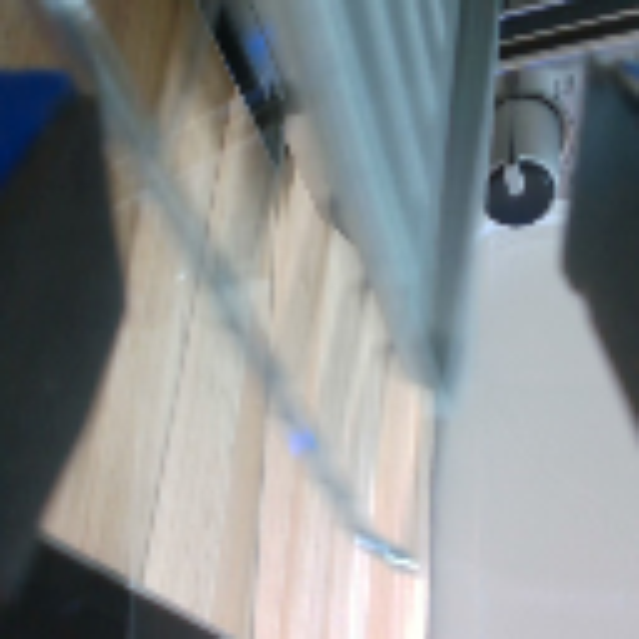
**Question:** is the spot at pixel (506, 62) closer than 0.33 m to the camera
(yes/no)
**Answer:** Yes

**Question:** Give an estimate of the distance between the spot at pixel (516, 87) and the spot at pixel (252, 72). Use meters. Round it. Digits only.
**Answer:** 0.10

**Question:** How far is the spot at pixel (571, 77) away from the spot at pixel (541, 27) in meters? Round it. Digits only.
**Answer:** 0.02

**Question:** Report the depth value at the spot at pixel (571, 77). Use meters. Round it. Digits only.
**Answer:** 0.23

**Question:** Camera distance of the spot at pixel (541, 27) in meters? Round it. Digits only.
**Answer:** 0.22

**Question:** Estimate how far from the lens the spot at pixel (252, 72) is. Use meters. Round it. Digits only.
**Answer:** 0.24

